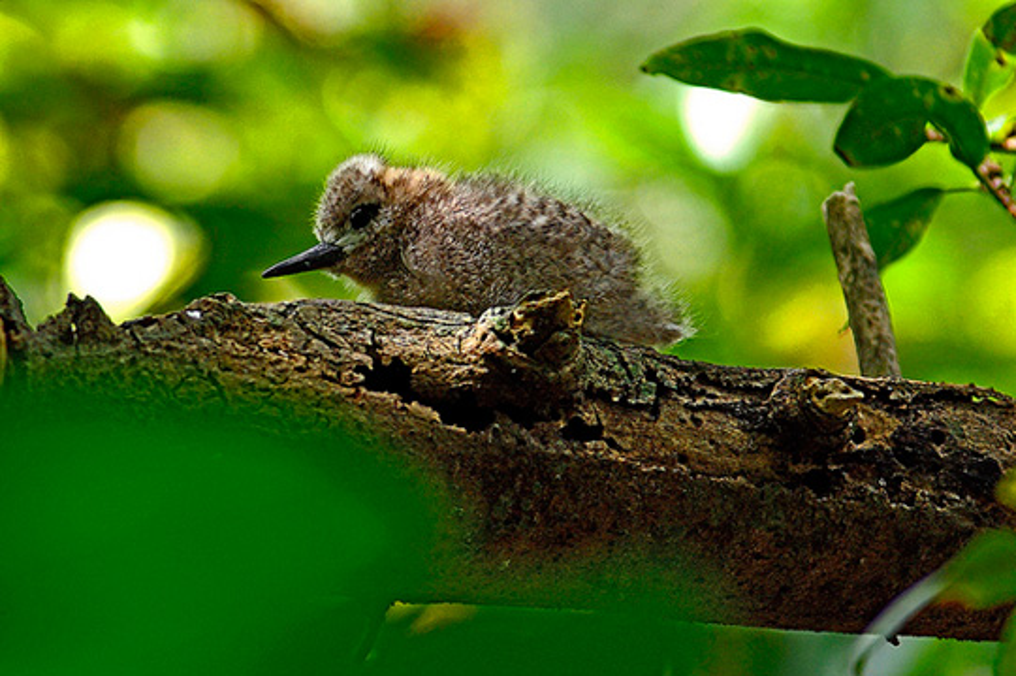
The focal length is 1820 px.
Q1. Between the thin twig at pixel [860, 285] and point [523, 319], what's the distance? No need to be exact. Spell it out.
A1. Six inches.

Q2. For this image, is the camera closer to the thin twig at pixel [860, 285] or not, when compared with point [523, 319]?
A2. No.

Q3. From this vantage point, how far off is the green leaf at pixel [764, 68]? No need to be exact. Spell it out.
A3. Nineteen inches.

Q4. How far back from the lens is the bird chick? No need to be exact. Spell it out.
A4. Nineteen inches.

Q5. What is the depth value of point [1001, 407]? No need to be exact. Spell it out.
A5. Seventeen inches.

